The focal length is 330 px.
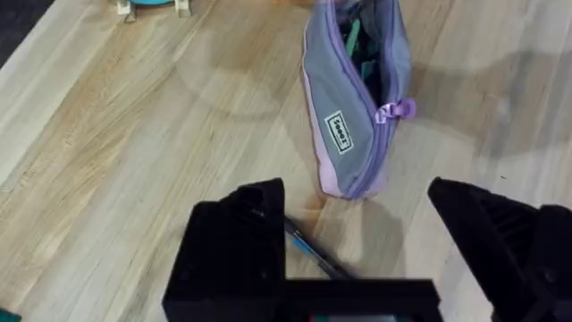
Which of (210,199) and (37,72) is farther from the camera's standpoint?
(37,72)

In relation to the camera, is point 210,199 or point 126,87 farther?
point 126,87

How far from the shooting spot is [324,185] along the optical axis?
34.0 cm

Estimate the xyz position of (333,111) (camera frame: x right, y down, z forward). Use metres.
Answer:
(0.049, -0.051, 0.313)

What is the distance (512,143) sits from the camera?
1.234ft

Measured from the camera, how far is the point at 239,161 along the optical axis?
1.185ft

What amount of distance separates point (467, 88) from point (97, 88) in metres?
0.438

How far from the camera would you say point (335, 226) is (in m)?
0.346

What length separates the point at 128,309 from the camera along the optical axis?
321 mm

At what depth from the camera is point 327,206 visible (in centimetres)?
35.2

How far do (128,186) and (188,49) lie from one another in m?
0.176

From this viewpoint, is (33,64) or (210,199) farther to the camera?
(33,64)

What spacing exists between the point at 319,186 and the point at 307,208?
0.028 m

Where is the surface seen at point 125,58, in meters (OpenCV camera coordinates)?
(-0.189, -0.126, 0.389)

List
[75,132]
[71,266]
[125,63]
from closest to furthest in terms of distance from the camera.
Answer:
[71,266], [75,132], [125,63]

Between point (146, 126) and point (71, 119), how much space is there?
0.279 feet

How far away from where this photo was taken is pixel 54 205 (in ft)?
1.127

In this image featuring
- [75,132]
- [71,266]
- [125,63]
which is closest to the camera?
[71,266]

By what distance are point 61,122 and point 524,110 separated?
21.17 inches

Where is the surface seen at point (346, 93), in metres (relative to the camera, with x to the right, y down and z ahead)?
(0.056, -0.063, 0.292)

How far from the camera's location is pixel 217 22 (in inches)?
15.93

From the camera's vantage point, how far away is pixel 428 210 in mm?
354

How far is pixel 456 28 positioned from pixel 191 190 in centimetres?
38.2
